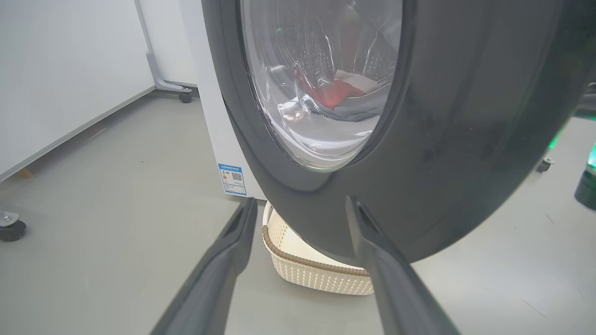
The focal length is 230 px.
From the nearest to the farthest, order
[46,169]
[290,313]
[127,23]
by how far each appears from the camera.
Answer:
[290,313]
[46,169]
[127,23]

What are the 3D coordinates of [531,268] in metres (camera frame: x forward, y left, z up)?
(0.560, -0.605, -0.234)

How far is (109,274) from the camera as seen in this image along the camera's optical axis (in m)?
0.504

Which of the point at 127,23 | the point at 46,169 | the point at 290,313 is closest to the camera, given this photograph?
the point at 290,313

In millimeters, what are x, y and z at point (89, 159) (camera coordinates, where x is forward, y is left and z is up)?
(808, 766, 70)

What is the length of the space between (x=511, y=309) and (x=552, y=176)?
72.5cm

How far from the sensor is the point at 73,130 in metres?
0.836

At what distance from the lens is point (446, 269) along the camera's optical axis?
21.74 inches

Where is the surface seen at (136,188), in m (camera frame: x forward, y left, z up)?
(0.714, 0.513, -0.031)

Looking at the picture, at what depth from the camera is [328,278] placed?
42.2 centimetres

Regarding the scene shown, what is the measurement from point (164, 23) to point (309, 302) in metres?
1.288

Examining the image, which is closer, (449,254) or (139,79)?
(449,254)

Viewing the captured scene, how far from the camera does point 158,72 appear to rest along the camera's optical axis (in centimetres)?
118.4

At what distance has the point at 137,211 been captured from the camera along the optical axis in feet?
2.113

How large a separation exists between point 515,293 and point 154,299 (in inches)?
32.18

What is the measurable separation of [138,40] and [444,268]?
1.492 meters

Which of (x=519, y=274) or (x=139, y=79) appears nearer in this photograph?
(x=519, y=274)

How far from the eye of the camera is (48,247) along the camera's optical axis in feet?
1.771

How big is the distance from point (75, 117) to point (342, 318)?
1137 mm

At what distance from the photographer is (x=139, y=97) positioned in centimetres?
121.6

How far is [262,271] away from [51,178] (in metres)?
0.795

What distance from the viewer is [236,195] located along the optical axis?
2.239 feet

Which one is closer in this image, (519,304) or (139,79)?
(519,304)
